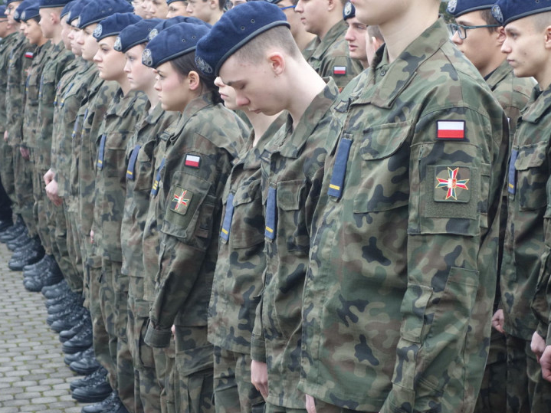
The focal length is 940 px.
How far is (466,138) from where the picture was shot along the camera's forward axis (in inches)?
97.3

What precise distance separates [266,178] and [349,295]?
0.98 metres

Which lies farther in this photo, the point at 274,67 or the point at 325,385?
the point at 274,67

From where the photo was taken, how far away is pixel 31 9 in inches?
381

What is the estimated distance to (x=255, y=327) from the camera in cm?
349

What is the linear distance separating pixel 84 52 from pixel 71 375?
2396mm

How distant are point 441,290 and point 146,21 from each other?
368 centimetres

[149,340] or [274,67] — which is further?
[149,340]

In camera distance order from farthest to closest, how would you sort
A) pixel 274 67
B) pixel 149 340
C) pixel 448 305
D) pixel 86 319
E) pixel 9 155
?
pixel 9 155 → pixel 86 319 → pixel 149 340 → pixel 274 67 → pixel 448 305

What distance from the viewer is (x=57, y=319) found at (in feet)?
26.0

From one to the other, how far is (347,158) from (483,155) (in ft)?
1.32

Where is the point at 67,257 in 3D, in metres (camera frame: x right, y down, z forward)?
(-1.79, 0.44, 8.16)

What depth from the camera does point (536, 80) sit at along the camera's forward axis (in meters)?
4.84

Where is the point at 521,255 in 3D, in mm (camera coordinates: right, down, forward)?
(1097, 219, 4157)

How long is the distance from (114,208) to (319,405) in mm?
3225

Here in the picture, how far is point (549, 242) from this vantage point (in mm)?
3964

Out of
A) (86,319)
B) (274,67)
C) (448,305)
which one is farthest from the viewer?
(86,319)

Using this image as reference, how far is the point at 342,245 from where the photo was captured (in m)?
2.63

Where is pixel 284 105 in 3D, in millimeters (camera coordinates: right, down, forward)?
(34, -376, 3474)

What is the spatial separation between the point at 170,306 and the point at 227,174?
65cm

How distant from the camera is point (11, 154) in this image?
10.8 meters

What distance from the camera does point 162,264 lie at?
433cm

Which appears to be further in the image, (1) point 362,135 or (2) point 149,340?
(2) point 149,340
